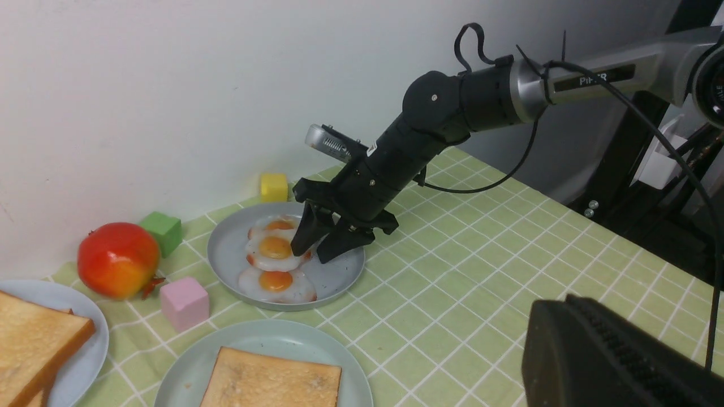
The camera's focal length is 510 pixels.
Edge to edge, the pink cube at pixel (184, 295) spans 50 mm.
Of the greyish plate at pixel (332, 276) and the pink cube at pixel (184, 295), the one nearer the lens is the pink cube.
